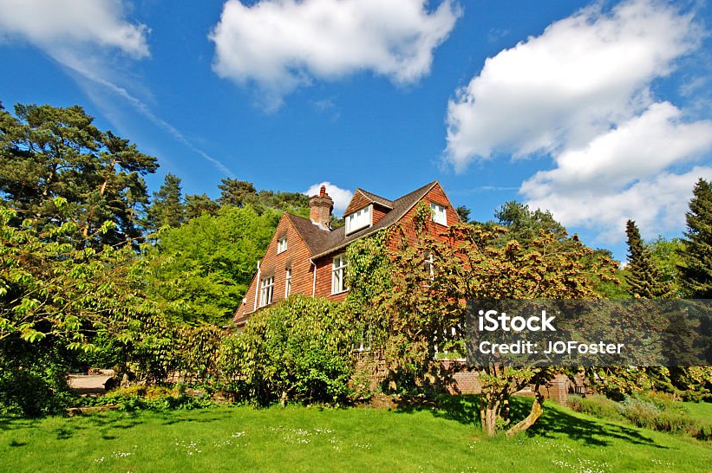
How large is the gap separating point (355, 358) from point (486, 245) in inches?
271

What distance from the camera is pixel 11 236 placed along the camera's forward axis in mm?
9397

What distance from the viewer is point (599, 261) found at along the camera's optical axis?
399 inches

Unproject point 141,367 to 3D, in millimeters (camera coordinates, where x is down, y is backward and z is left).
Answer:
(4967, -15562, 8019)

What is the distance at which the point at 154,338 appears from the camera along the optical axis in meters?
12.8

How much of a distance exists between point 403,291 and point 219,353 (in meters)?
7.49

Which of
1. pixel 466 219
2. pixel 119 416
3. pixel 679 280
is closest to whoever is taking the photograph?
pixel 119 416

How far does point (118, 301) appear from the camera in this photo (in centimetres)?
1126

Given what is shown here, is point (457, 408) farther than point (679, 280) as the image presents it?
No

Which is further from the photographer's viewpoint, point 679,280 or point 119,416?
point 679,280

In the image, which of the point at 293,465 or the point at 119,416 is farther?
the point at 119,416

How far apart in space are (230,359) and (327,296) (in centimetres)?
802

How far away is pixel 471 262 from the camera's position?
34.0ft

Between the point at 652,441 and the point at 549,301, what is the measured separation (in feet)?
18.8

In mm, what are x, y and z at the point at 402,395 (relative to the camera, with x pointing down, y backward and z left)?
(6088, -15148, -1833)

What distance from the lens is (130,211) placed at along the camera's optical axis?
47.1 m

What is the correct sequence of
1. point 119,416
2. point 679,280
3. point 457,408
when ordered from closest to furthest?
point 119,416 < point 457,408 < point 679,280

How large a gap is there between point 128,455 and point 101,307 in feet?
15.0

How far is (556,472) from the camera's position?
7860mm

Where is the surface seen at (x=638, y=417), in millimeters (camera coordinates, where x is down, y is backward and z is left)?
(6868, -14433, -10694)

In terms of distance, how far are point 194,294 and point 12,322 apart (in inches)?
756

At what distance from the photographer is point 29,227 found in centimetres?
1069

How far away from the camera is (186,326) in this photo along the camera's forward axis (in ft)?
56.8
